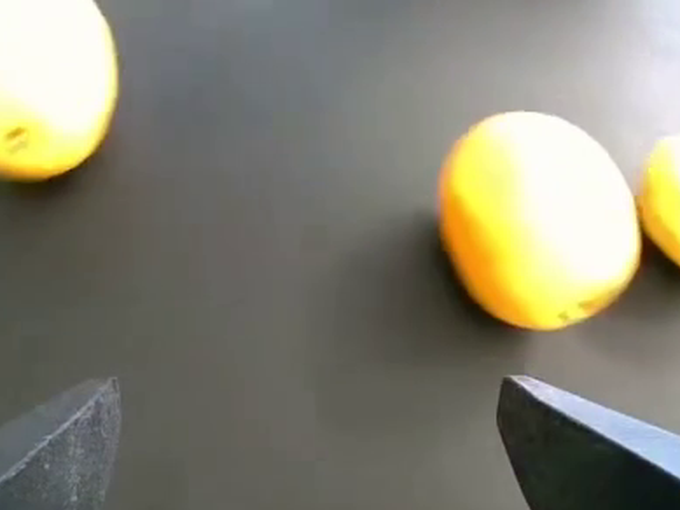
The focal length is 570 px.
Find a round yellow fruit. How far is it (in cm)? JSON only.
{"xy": [539, 219], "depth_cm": 17.9}
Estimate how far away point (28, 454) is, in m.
0.073
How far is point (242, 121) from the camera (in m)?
0.247
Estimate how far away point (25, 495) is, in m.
0.072
